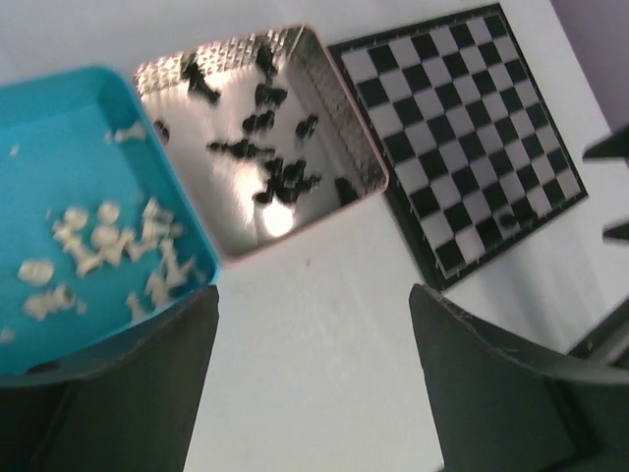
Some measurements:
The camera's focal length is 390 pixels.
Tapping the chessboard at column 444, row 88 on its right edge sends it which way, toward the centre or away from the centre of the image?
Answer: Toward the centre
Say the blue tray at column 57, row 117 is blown rightward. Does it drift toward the middle or the edge of the image?
Answer: The middle
